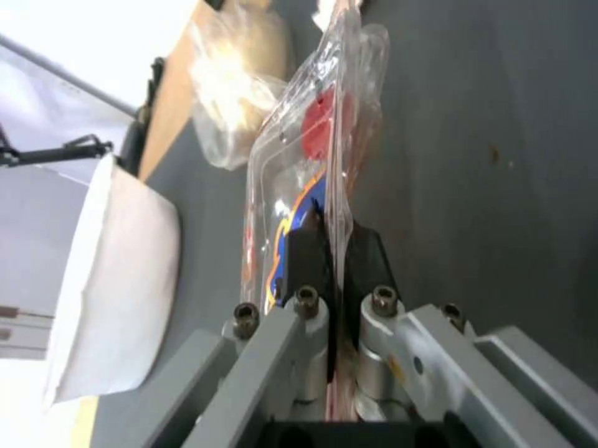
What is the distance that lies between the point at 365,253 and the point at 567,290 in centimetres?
6.9

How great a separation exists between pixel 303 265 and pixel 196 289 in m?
0.242

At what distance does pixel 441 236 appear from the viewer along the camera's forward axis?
0.139 meters

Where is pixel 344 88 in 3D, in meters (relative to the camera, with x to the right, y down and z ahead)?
(0.018, -0.043, 0.128)

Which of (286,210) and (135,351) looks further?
(135,351)

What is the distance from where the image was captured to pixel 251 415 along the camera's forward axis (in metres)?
0.058

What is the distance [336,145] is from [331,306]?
5.0 centimetres

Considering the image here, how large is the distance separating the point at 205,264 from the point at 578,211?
11.31 inches

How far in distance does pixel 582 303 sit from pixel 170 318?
0.351m

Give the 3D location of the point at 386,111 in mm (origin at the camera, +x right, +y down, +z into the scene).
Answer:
(50, -50, 178)

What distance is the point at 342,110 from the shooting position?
0.411ft

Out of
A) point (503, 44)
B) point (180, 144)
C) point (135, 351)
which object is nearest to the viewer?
point (503, 44)

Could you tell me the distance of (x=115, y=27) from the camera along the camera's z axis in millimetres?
702

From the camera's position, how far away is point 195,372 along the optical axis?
6.9cm

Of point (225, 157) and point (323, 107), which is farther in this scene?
point (225, 157)

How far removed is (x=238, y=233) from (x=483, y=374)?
0.233m

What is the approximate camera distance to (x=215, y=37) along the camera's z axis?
24.6 cm

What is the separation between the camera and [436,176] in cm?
14.7

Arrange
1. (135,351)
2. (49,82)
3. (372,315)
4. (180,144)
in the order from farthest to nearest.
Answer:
(49,82), (180,144), (135,351), (372,315)

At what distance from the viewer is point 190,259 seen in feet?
1.119

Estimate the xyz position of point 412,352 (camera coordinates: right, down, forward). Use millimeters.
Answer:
(29, 25, 78)

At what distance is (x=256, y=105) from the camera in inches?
9.29

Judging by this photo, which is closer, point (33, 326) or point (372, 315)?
point (372, 315)
